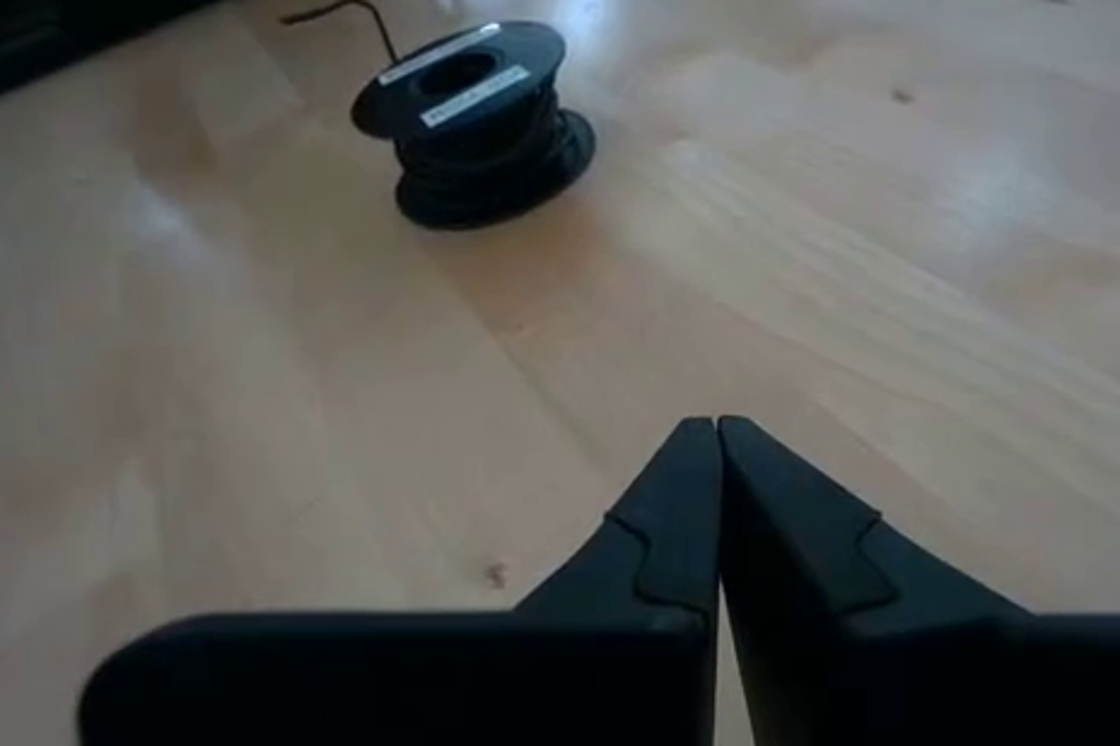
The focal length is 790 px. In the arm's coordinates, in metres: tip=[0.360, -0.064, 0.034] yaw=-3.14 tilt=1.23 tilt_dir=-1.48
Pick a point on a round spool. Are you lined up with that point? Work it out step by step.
Round spool: pixel (459, 102)
Where the gripper would land, going straight down: (762, 602)
Offset right in the picture ≈ -0.067 m
Offset up in the picture ≈ 0.146 m
Picture right, in the arm's axes = (cos(yaw), sin(yaw)) = (cos(-3.14), sin(-3.14)) = (-1.000, -0.002)
Picture up, in the arm's axes = (-sin(yaw), cos(yaw)) = (0.002, -1.000)
Move = offset right × picture right + offset up × picture up = -0.067 × (-1.000, -0.002) + 0.146 × (0.002, -1.000) = (0.067, -0.146) m
Goal = tip + move = (0.360, -0.064) + (0.067, -0.146) = (0.427, -0.210) m
Length of the move = √(0.067² + (-0.146)²) = 0.161 m
Lined up (within 0.02 m)? 0.161 ≥ 0.02, so no
